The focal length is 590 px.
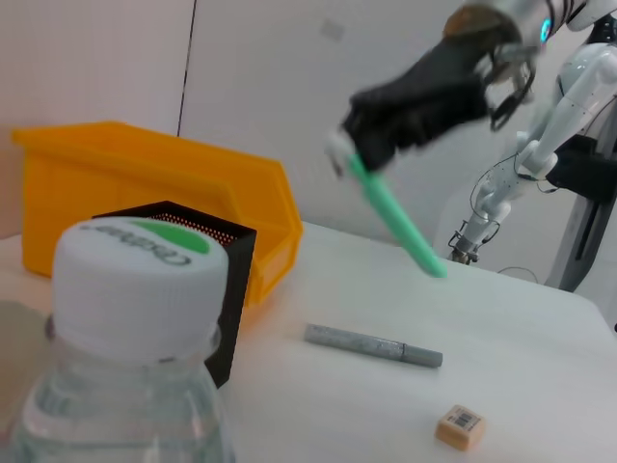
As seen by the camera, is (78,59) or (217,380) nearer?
(217,380)

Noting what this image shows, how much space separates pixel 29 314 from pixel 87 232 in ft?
0.776

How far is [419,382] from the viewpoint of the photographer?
17.68 inches

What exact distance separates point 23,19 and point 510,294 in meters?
0.575

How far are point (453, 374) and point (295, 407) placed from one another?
0.152 meters

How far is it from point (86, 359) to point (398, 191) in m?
0.730

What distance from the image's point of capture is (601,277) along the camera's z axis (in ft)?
6.037

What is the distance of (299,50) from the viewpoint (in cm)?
78.6

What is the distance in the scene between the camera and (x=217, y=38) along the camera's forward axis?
799 mm

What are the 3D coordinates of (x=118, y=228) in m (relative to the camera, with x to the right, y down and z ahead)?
(-0.036, -0.001, 0.117)

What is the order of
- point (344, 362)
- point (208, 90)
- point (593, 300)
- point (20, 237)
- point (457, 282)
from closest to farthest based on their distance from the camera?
point (344, 362) → point (20, 237) → point (457, 282) → point (208, 90) → point (593, 300)

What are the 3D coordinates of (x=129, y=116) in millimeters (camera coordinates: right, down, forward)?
(-207, -141, 708)

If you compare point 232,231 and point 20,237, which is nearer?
point 232,231

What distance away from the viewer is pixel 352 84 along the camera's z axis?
0.785 meters

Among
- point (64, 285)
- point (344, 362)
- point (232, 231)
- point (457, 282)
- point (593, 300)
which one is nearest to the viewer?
point (64, 285)

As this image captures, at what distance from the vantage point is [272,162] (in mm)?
554

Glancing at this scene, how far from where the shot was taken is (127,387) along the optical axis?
0.360 ft

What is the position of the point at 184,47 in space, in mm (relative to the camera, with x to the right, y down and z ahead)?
(-158, -251, 796)

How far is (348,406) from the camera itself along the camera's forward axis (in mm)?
399

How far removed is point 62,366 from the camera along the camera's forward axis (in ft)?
0.368

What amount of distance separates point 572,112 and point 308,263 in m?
1.340

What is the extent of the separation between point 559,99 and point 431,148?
119.4 cm

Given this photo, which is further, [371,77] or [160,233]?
[371,77]
